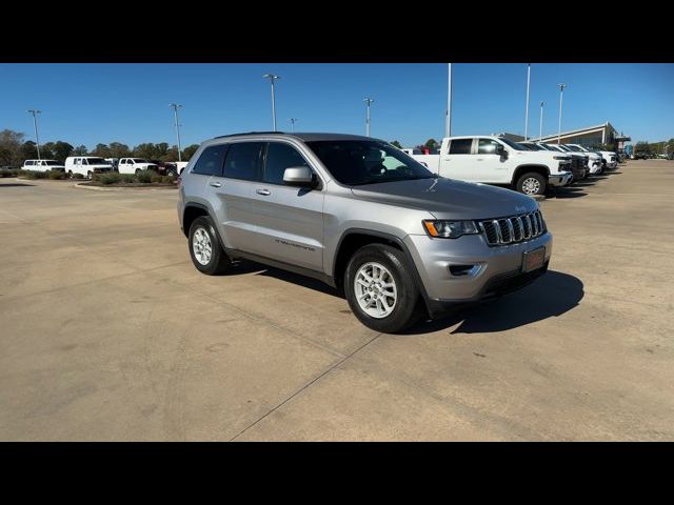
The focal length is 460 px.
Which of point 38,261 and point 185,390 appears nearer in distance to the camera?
point 185,390

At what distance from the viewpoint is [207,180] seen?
5.80 metres

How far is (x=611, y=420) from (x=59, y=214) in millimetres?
14388

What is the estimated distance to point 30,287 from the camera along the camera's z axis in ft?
18.7

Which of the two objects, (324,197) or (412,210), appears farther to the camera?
(324,197)

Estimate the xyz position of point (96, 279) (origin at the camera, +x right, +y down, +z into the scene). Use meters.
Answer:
(-3.14, 0.35, 6.01)

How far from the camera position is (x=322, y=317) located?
14.7 ft

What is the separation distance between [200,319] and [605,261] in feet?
18.0

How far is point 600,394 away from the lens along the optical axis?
304 centimetres

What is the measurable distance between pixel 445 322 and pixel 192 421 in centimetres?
246

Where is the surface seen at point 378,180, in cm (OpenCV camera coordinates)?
(42, -72, 462)

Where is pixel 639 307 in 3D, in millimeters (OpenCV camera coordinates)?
(3042, 556, 4629)

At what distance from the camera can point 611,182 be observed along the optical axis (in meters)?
22.3

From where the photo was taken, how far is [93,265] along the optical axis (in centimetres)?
678

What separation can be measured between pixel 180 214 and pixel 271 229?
207 centimetres

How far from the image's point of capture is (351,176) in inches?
179

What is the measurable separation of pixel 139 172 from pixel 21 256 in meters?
25.7

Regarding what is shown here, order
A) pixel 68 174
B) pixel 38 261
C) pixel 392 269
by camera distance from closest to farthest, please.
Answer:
pixel 392 269 < pixel 38 261 < pixel 68 174

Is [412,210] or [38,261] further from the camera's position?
[38,261]

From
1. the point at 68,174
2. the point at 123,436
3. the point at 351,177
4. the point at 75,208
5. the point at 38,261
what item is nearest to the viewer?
the point at 123,436

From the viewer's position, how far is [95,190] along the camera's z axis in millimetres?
23625

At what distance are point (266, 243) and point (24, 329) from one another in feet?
7.90

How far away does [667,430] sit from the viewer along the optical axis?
2629 mm
